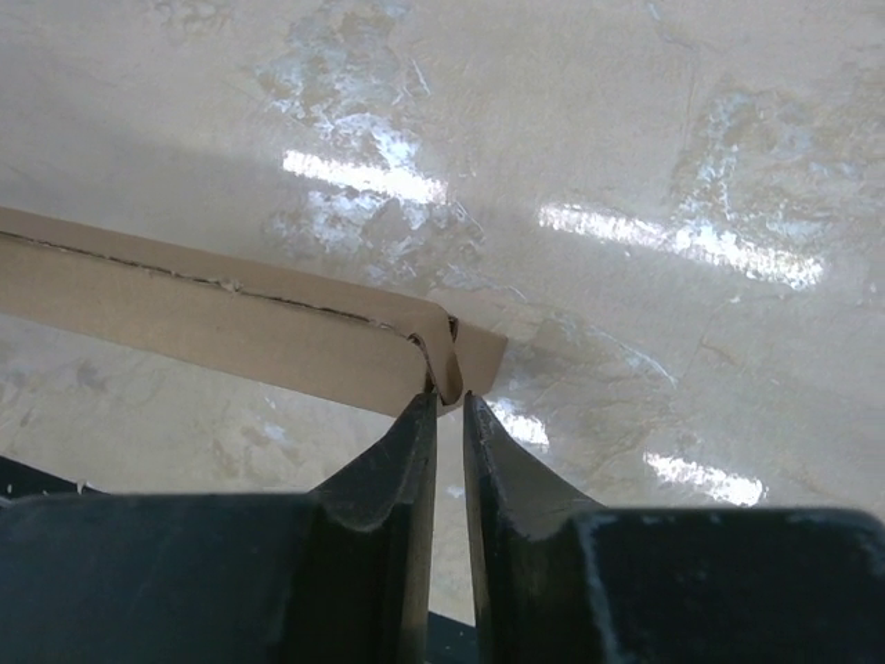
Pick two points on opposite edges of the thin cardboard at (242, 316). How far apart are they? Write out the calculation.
Physical size ≈ 3.7 cm
Opposite edges: (230, 373), (255, 263)
Apparent size = √((255 - 230)² + (373 - 263)²) = 113 px
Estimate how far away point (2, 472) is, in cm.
36.1
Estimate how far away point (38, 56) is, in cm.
32.7
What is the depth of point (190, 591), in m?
0.031
